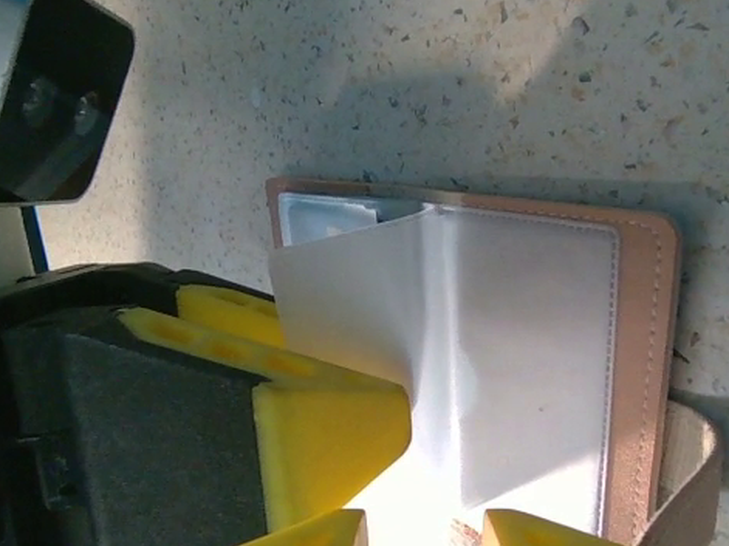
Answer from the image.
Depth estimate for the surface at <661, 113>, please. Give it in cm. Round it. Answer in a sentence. It's about 12 cm away.
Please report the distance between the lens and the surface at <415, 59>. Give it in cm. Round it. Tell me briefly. Close to 17 cm.
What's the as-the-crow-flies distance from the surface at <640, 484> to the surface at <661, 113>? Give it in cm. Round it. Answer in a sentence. That's roughly 8 cm.
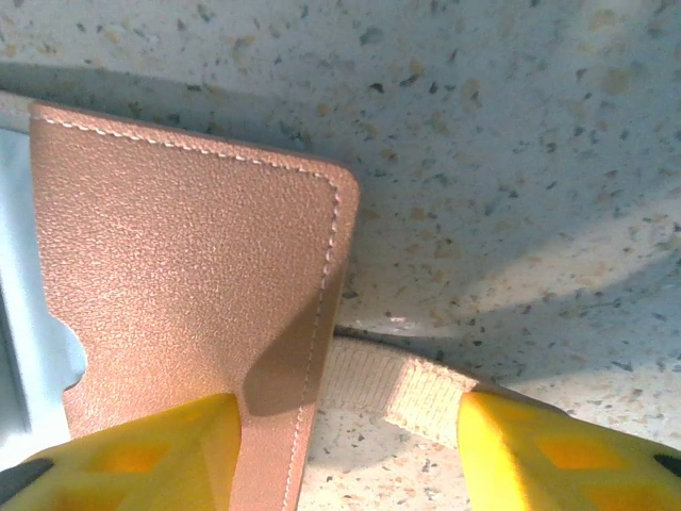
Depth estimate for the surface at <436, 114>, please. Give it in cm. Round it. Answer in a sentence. It's about 7 cm away.
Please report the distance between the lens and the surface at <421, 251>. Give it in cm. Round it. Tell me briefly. Close to 9 cm.
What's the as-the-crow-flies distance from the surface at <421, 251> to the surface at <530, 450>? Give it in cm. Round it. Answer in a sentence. That's roughly 4 cm.
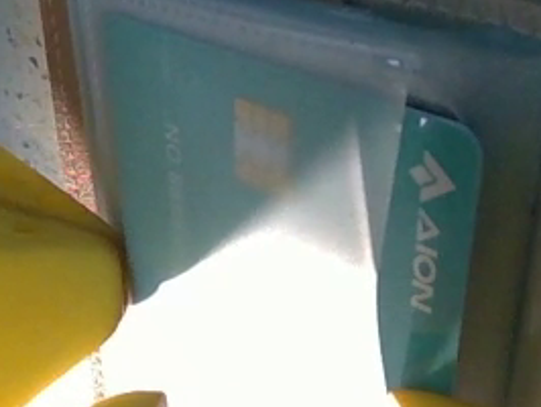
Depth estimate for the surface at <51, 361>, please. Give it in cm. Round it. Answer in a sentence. It's about 11 cm away.
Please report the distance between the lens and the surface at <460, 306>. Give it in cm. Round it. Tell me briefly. Close to 8 cm.
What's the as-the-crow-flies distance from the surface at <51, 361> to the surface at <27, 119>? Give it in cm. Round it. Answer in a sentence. That's roughly 6 cm.
